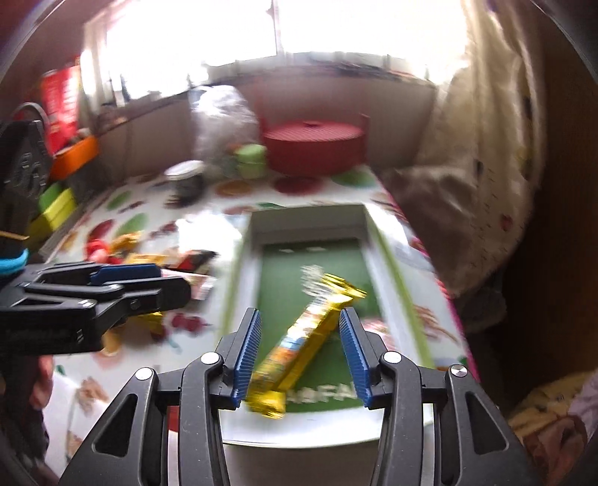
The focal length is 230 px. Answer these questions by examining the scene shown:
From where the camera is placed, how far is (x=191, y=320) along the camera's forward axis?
20.7cm

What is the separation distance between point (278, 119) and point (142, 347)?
0.588m

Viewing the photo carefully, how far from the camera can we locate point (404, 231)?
11.19 inches

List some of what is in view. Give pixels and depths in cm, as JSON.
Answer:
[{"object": "green box", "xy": [404, 295], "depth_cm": 17.6}]

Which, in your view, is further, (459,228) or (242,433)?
(459,228)

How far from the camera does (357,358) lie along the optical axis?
0.081m

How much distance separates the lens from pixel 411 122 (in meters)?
0.541

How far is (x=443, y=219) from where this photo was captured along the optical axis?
0.478 metres

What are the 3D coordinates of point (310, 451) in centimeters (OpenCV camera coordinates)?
(0.9, 13.5, 11.4)

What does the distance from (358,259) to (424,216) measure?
1.266ft

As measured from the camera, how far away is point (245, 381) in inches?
2.98

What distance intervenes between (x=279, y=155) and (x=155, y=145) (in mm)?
459

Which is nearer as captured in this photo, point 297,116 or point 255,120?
point 255,120

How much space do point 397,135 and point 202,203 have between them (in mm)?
564

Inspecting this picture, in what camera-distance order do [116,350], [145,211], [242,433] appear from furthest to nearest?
[145,211]
[116,350]
[242,433]

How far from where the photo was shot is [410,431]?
42 millimetres

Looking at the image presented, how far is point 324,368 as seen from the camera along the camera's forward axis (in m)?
0.164

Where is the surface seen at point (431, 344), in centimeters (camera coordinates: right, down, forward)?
(11.7, 7.9, 16.6)
